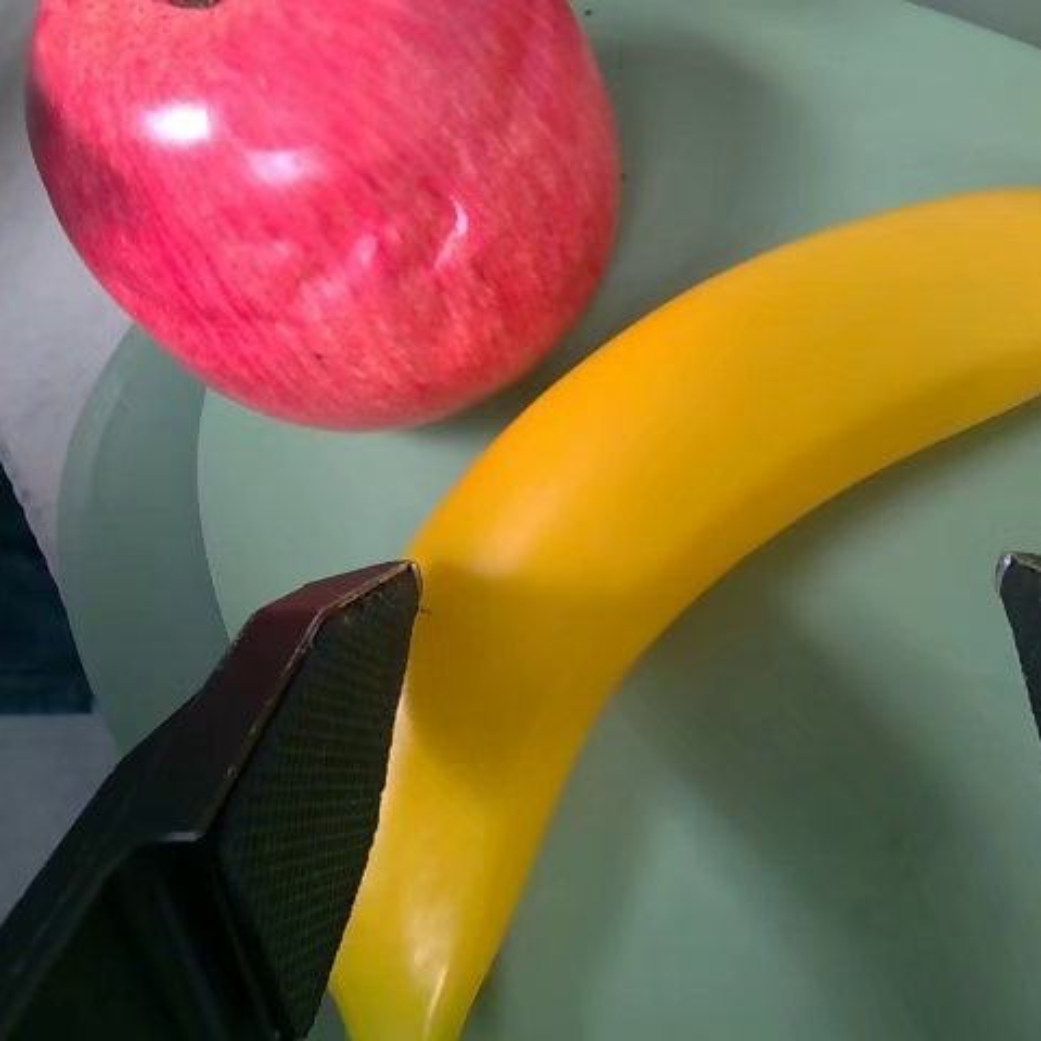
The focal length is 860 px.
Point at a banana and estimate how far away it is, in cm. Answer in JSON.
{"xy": [875, 337], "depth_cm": 10.0}
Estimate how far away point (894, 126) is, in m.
0.14
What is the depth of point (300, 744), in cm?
6.8
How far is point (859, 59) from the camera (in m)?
0.14
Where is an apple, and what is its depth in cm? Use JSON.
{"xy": [350, 200], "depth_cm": 9.2}
